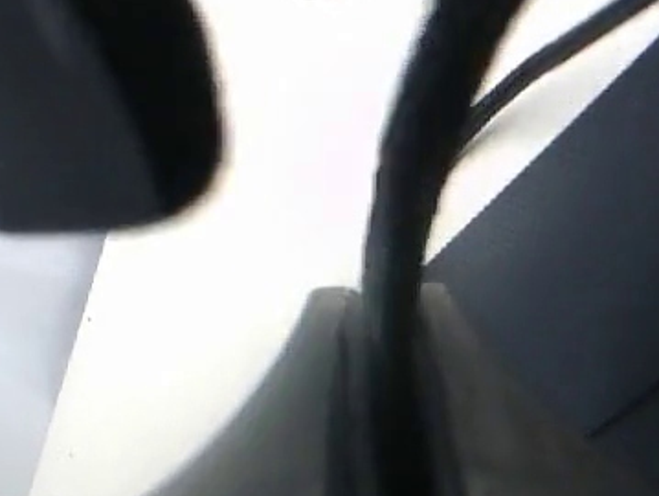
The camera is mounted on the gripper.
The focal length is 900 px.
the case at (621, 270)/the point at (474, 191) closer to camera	the case at (621, 270)
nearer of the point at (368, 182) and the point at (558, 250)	the point at (558, 250)
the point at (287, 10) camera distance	0.44 m
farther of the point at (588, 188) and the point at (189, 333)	the point at (189, 333)
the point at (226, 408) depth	0.37 m
